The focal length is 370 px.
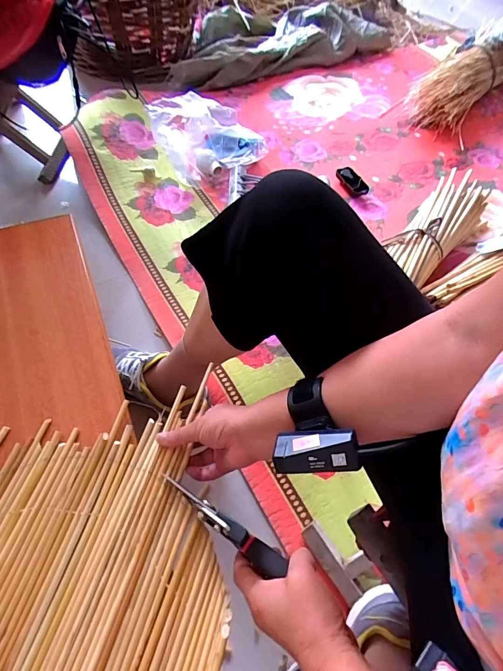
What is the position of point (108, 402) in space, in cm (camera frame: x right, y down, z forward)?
(-17.8, 8.3, 46.3)

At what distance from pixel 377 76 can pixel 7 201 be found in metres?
1.368

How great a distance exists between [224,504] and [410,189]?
999mm

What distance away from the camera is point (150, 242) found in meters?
0.892

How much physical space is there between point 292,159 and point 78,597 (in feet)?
3.664

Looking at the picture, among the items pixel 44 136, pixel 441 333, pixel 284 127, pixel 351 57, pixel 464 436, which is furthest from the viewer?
pixel 351 57

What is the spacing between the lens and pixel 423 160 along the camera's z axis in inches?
45.89

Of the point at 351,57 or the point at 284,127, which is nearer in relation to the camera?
the point at 284,127

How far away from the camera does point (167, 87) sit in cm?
120.6

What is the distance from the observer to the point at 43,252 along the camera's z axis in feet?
1.888

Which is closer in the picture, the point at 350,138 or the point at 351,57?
the point at 350,138

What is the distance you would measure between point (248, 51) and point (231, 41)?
0.337 feet

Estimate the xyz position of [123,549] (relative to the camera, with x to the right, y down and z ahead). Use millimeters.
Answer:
(-132, 220, 381)

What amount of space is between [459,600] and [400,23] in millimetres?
2278

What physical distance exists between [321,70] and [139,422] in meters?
1.407

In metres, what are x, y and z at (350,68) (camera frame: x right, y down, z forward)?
(0.379, -1.015, 1.411)

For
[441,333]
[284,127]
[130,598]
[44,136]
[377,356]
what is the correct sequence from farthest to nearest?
[284,127] > [44,136] > [130,598] > [377,356] > [441,333]

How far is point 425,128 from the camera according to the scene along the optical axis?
122.8 cm

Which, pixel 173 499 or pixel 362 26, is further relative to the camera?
pixel 362 26

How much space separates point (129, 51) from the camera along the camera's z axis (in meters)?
1.136

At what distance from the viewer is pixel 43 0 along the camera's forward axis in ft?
2.425

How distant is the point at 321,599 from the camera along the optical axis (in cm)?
31.2

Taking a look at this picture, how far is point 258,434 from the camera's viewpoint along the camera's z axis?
375 millimetres
